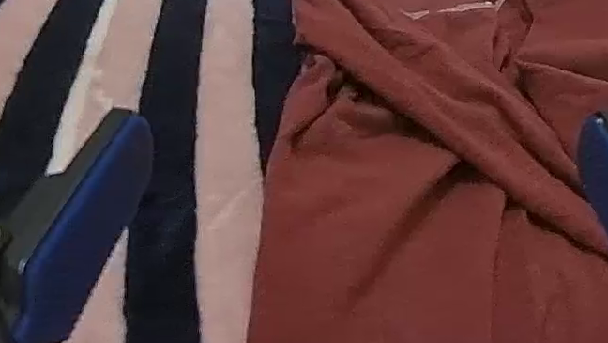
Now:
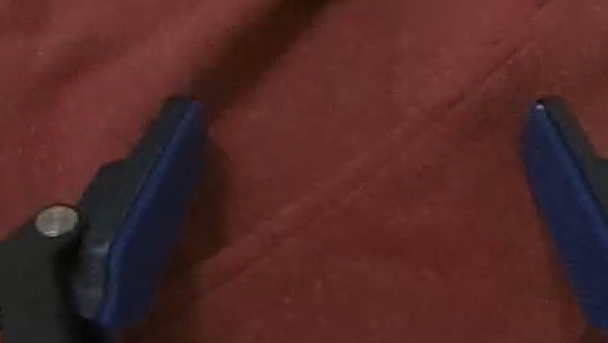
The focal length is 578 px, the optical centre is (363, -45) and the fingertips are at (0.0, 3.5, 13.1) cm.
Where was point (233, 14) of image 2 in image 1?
[403, 193]
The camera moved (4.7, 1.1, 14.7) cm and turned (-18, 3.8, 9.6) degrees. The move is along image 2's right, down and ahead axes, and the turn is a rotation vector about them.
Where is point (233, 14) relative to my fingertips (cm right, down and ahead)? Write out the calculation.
Match in image 1: (403, 193)
Lens distortion: too large to triangulate
Depth ≈ 14.2 cm
Right of the camera = (x − centre x) × depth / focal length = (233 − 363) × 14.2 / 578 = -3.2 cm
Down from the camera = (y − centre y) × depth / focal length = (14 − (-45)) × 14.2 / 578 = 1.4 cm
From the fingertips = (right, down, depth) − fingertips = (-3.2, 1.4, 14.2) − (0.0, 3.5, 13.1) = (-3.2, -2.1, 1.1) cm
Would closing now pinch that exact spot? no
